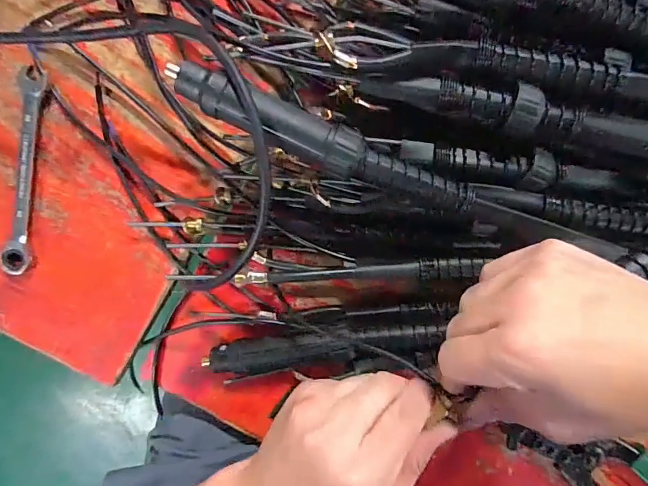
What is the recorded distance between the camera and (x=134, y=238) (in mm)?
353

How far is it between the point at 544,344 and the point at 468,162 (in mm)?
133

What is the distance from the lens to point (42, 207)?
1.166 feet

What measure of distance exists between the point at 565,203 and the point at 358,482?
21.3 centimetres

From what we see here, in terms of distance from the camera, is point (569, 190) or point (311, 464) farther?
point (569, 190)

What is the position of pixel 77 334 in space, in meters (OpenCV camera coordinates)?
(-0.195, 0.073, 0.368)

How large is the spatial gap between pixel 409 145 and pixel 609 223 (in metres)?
0.15

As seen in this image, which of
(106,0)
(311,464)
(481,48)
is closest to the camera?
(311,464)

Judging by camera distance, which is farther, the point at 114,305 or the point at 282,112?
the point at 114,305

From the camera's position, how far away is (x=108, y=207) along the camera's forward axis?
0.35 m

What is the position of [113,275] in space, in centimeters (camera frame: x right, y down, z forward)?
(-16.3, 2.5, 35.7)

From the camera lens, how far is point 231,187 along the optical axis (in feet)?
1.07

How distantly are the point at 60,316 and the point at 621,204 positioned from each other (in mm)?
431

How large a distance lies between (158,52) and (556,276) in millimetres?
315

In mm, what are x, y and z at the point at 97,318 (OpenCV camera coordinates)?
(-178, 60, 364)

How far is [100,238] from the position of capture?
1.166ft

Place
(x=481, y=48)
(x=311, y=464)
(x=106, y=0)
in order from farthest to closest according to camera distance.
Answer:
1. (x=106, y=0)
2. (x=481, y=48)
3. (x=311, y=464)

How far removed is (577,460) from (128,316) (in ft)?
1.26

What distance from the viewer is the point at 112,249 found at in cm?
35.5

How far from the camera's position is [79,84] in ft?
1.13

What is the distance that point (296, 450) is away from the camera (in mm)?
229

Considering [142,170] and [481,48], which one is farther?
[142,170]

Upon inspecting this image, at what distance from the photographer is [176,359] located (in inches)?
14.82
